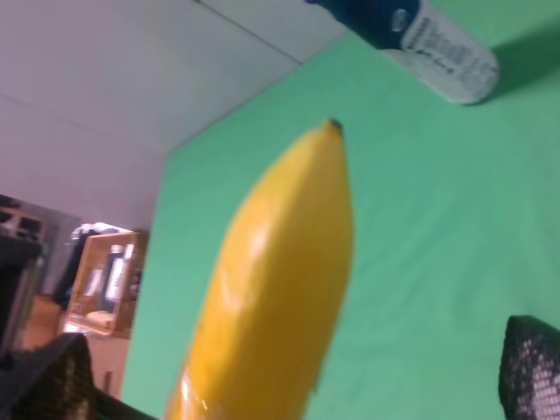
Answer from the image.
how should the end effector move to reach the blue-capped white bottle near 420,35, relative to itself
[a] left by 9.8 cm; up by 4.6 cm; forward by 30.1 cm
[b] left by 9.8 cm; down by 4.6 cm; forward by 30.1 cm
[c] right by 9.8 cm; down by 4.6 cm; forward by 30.1 cm
[d] right by 9.8 cm; up by 4.6 cm; forward by 30.1 cm
d

